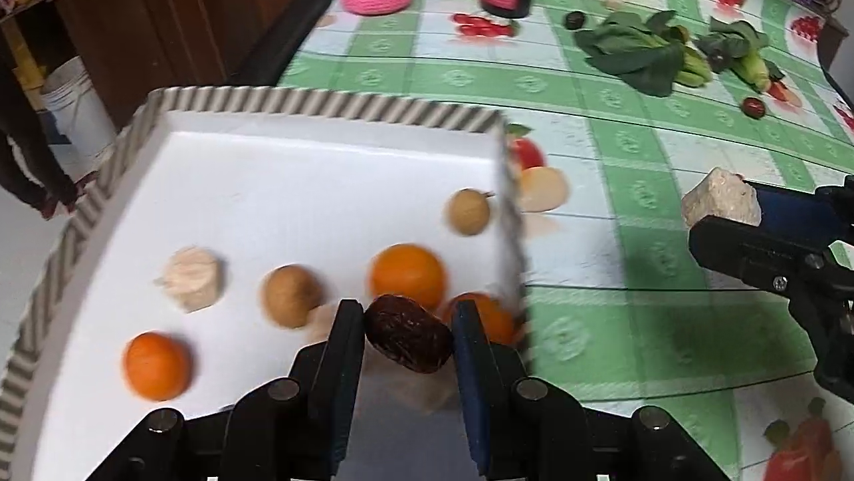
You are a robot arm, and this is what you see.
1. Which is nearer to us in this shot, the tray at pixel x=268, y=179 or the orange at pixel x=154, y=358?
The orange.
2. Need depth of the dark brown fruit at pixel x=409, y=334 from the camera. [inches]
4.4 in.
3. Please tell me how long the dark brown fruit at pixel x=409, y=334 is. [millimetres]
28 mm.
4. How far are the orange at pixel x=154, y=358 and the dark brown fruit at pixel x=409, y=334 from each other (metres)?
0.109 m.
